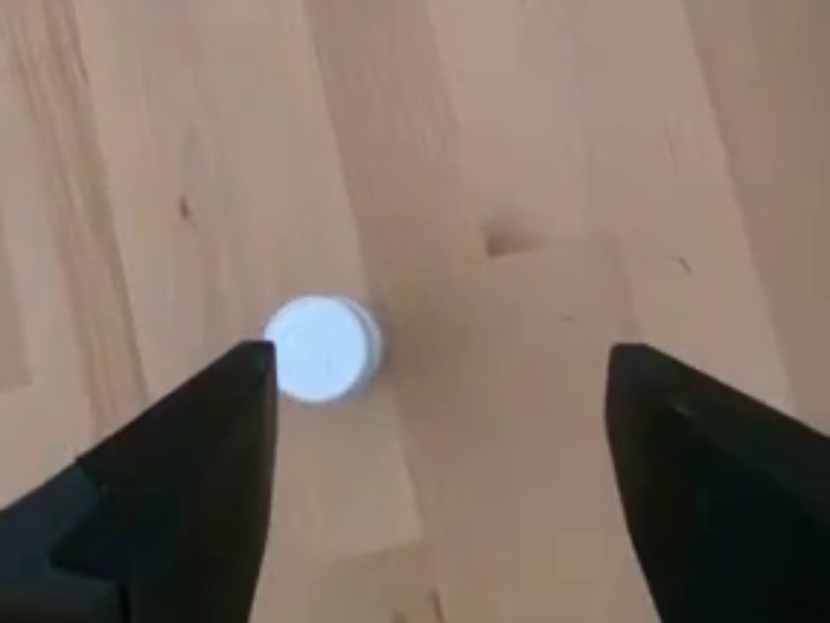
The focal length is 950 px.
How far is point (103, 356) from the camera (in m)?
0.37
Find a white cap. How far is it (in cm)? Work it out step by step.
Position in the image: (321, 350)
Endpoints: (312, 296), (340, 397)
Apparent size = √((340 - 312)² + (397 - 296)²) = 105 px
Physical size ≈ 3.3 cm
Depth = focal length · physical size / apparent size = 950 · 3.3 / 105 = 29.9 cm
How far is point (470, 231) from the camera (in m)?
0.36
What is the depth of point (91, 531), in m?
0.06
